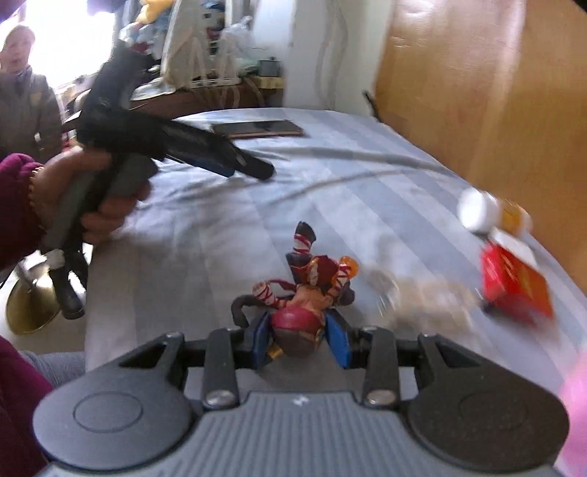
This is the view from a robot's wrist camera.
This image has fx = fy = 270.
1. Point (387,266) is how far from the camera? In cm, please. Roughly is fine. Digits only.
23
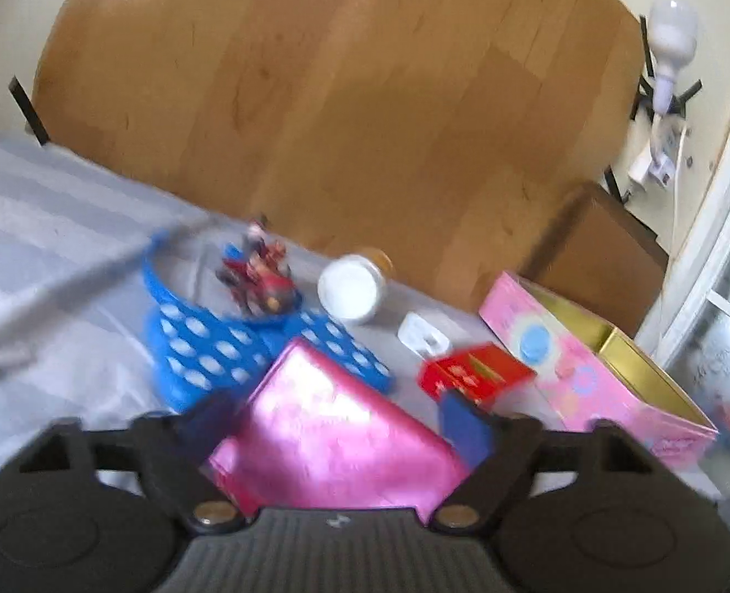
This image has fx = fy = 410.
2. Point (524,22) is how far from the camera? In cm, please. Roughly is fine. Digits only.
40
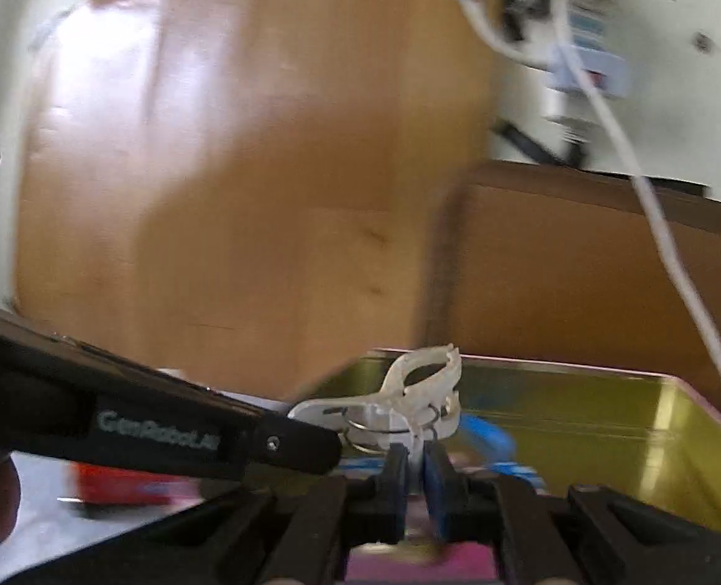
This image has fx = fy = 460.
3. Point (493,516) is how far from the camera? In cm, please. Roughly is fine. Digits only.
8
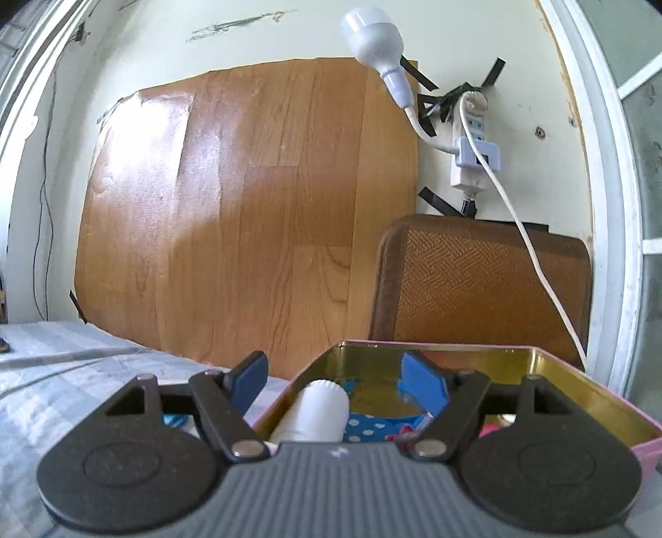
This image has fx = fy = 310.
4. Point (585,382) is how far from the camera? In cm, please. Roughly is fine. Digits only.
24
